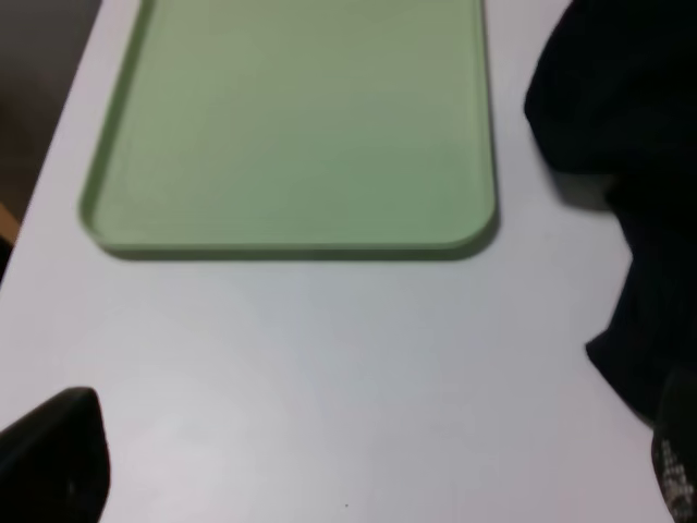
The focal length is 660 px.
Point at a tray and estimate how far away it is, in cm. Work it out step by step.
Position in the image: (293, 119)
Opposite edges: (102, 129), (490, 129)
Size in pixels = 490 - 102 = 388 px
True size ≈ 26.8 cm
Distance = focal length × true size / size in pixels = 660 × 26.8 / 388 = 45.6 cm
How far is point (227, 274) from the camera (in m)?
0.411
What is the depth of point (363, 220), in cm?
42.3
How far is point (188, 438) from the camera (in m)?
0.359
